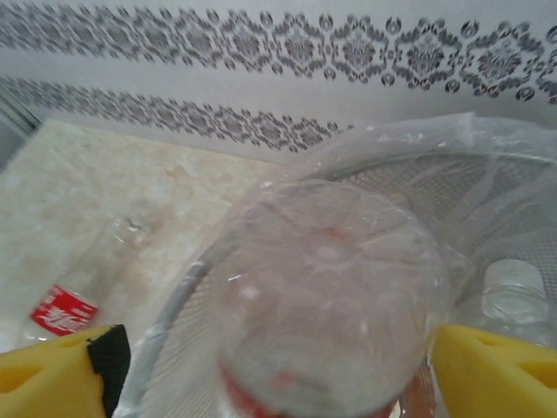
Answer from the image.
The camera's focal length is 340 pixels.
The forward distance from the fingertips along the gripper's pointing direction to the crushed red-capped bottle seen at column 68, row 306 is 25 centimetres.
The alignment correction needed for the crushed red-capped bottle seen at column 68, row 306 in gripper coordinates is 26 centimetres left and 21 centimetres down.
